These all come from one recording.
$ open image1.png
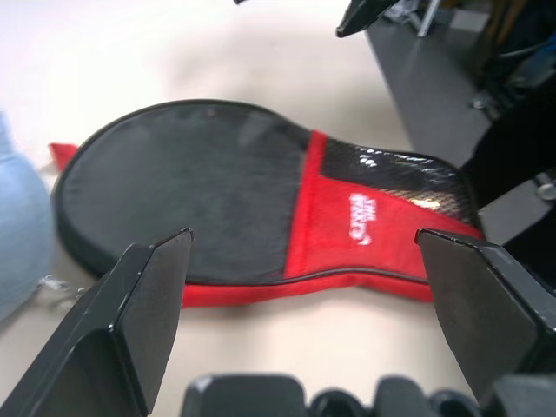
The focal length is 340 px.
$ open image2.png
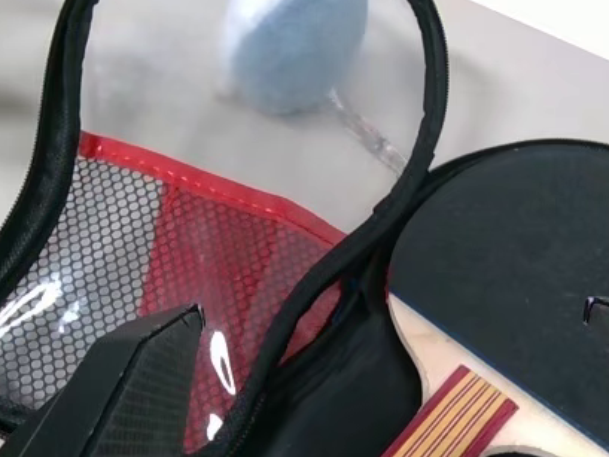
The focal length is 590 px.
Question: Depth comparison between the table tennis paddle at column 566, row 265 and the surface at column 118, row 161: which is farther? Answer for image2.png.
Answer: The surface at column 118, row 161

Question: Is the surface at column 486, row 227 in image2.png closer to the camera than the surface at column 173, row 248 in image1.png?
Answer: No

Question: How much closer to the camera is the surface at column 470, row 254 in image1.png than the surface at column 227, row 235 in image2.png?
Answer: 0.147 m

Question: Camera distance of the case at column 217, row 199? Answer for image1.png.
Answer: 0.198 m

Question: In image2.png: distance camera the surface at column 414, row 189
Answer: 0.228 m

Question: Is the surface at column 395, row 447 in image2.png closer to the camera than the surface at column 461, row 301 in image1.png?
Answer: No

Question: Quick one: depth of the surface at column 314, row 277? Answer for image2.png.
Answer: 0.204 m

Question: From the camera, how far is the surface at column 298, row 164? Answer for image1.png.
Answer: 0.226 m

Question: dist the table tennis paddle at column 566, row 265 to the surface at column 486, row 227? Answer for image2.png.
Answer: 0.032 m

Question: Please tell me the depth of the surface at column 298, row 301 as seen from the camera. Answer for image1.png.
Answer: 0.180 m

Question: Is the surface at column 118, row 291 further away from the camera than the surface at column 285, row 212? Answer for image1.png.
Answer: No

